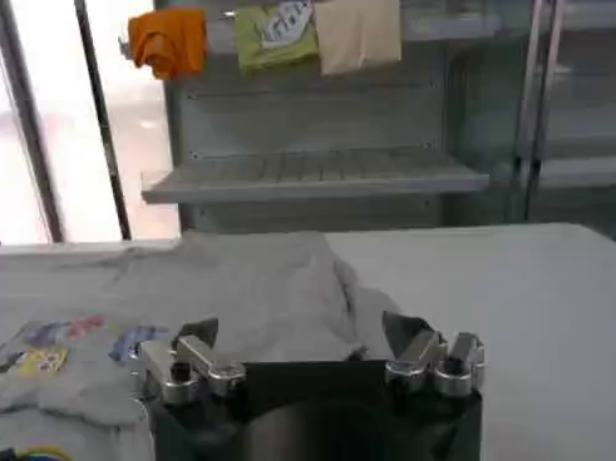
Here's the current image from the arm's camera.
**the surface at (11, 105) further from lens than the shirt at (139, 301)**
Yes

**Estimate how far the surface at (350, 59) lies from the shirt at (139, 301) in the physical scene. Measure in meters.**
0.782 meters

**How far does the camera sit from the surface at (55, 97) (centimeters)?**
161.9 centimeters

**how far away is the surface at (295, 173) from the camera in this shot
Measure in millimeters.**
1182 millimeters

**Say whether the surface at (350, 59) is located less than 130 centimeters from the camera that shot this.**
Yes

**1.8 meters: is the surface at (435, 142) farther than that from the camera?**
No

